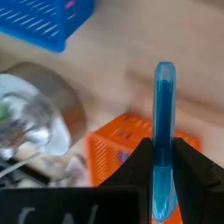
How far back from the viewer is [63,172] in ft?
1.196

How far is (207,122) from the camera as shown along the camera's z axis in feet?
0.570

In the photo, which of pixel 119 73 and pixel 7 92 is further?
pixel 7 92

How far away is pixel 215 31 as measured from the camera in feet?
0.432

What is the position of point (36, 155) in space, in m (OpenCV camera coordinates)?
(-0.137, 0.082, 0.402)

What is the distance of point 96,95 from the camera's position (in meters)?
0.229

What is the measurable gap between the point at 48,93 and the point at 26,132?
0.060 meters

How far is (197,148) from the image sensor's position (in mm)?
185

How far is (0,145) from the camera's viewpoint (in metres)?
0.236

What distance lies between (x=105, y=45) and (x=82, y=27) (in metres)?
0.026

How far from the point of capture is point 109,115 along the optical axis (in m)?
0.237

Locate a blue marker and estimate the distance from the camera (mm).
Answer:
[163, 106], 88 mm

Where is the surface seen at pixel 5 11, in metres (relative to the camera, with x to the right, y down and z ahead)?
(-0.080, -0.077, 0.169)

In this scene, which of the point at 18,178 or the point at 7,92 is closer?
the point at 7,92

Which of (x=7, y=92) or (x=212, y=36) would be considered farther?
(x=7, y=92)

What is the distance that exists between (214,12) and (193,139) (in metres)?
0.115

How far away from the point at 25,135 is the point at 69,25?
16.4cm

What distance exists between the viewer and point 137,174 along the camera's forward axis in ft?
0.215
